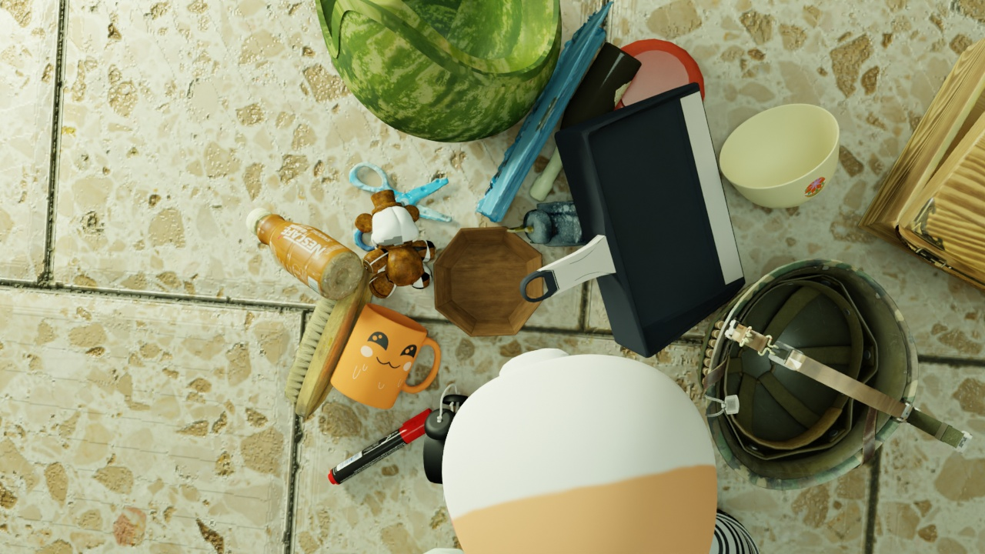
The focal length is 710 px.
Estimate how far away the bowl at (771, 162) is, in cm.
75.1
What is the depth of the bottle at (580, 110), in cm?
77.7
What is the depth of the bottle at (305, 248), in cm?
79.8
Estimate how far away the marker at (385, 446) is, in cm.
83.3
